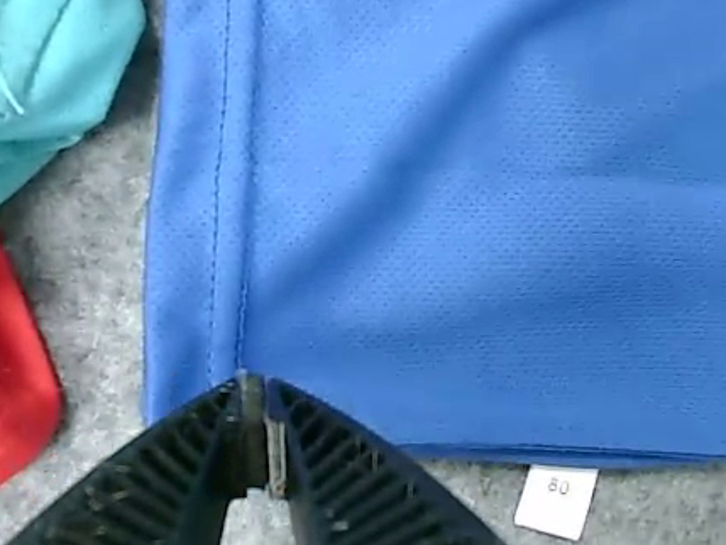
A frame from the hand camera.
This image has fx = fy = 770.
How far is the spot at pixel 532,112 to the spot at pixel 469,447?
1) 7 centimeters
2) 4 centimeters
1
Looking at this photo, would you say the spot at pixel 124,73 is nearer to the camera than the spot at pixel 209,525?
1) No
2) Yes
1
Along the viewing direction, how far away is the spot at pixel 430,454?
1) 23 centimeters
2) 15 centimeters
2
